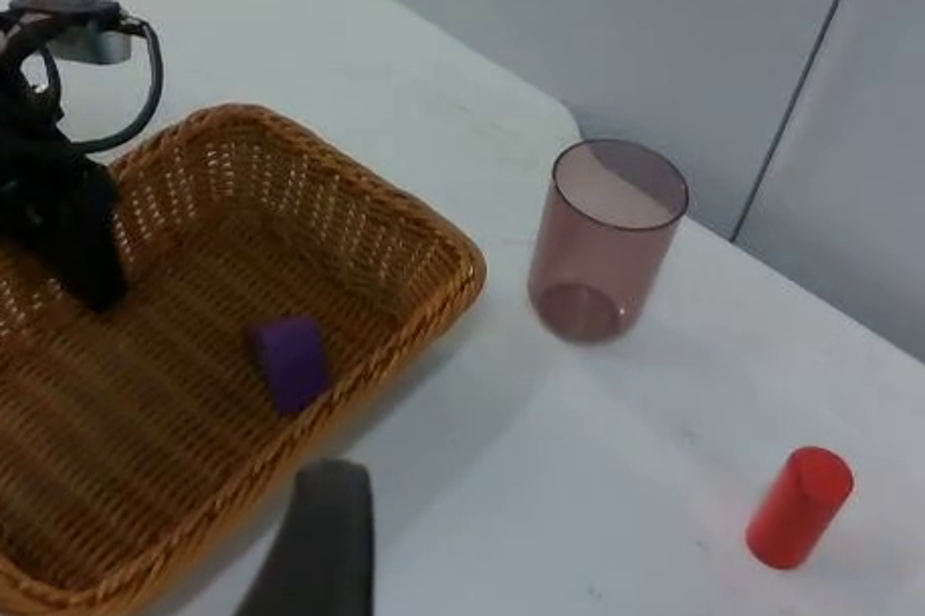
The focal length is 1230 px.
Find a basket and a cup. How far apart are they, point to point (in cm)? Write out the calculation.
Basket: pixel (77, 449), depth ≈ 59.9 cm
Cup: pixel (621, 200), depth ≈ 65.9 cm
Gap across the image ≈ 30.4 cm
Depth gap = 65.9 − 59.9 = 6.0 cm
Distance = √(gap across the image² + depth gap²) = √(30.4² + 6.0²) = 31.0 cm
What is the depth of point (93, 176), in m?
0.607
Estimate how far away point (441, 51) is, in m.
0.879
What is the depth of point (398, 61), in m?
0.867
